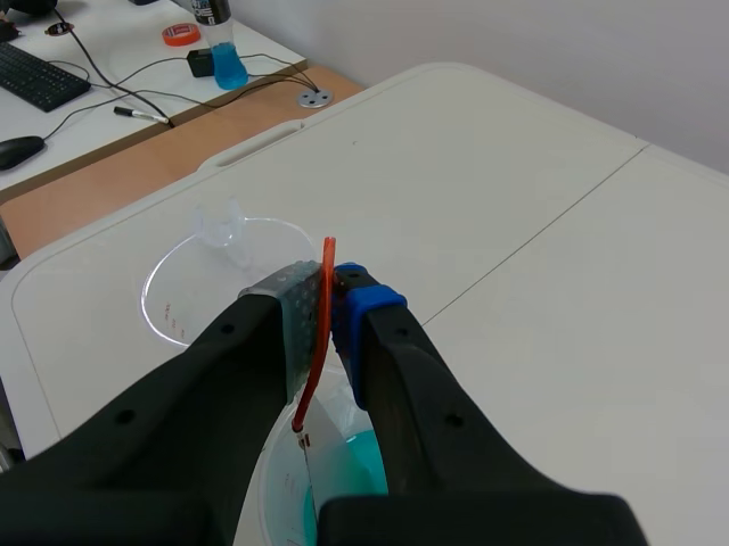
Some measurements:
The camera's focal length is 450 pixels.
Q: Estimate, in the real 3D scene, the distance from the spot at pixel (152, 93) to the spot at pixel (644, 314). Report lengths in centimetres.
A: My estimate is 99.9 cm.
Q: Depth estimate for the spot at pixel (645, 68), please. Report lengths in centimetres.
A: 51.4 cm, roughly.
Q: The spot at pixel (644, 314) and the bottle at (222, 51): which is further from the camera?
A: The farther one is the bottle at (222, 51).
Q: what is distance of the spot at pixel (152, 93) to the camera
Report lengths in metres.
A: Estimated at 0.941 m.
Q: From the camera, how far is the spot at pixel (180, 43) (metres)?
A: Close to 1.081 m.
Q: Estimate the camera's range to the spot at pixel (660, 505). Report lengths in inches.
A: I'd estimate 9.3 in.
